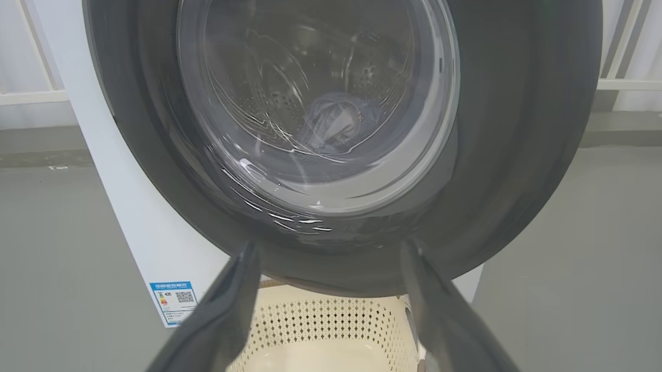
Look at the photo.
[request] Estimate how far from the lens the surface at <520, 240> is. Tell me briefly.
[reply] 0.82 metres, roughly.
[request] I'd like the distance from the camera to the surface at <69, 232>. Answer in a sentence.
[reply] It's about 0.86 metres away.
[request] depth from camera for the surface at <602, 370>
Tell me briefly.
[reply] Depth: 0.53 metres.
